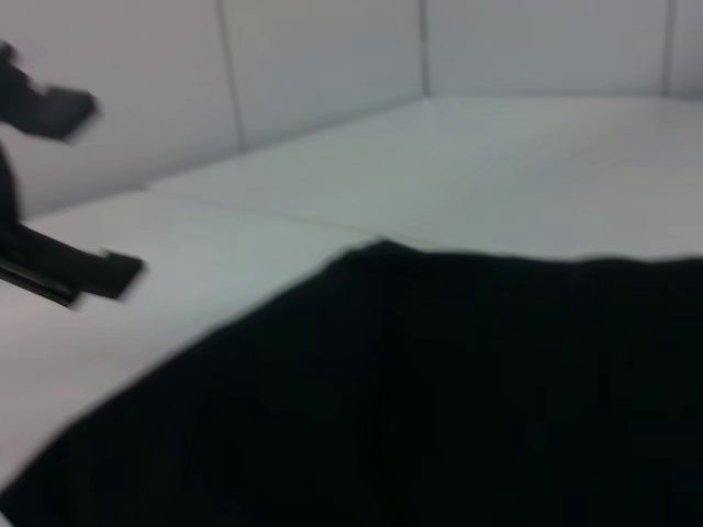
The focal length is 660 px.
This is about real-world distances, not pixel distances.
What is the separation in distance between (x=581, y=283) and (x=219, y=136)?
654mm

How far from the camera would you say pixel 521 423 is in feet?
0.954

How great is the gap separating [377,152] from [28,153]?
415 millimetres

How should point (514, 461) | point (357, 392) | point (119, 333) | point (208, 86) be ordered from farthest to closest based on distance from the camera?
point (208, 86), point (119, 333), point (357, 392), point (514, 461)

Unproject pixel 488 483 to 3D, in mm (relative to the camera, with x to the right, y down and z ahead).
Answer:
(50, 85, 259)

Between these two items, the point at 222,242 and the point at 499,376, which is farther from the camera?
the point at 222,242

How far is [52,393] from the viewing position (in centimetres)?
37.2

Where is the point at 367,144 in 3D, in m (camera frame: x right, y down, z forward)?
(0.013, -0.166, 0.911)

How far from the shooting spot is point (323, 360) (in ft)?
1.138

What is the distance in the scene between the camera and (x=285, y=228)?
0.600m

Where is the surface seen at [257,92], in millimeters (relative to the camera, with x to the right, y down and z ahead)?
(-145, -249, 962)

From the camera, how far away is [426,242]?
52.4 centimetres

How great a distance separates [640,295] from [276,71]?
0.717m

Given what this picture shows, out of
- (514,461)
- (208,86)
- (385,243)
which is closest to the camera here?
(514,461)

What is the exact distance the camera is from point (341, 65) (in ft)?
3.452

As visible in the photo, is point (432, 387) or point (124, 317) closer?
point (432, 387)

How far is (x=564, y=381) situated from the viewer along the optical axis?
1.041ft

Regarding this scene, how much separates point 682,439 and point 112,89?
756 mm

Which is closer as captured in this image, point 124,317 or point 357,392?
point 357,392

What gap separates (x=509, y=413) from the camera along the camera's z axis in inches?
11.74

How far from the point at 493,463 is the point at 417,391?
5.9 centimetres

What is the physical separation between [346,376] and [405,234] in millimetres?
234

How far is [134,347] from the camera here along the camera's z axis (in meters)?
0.414
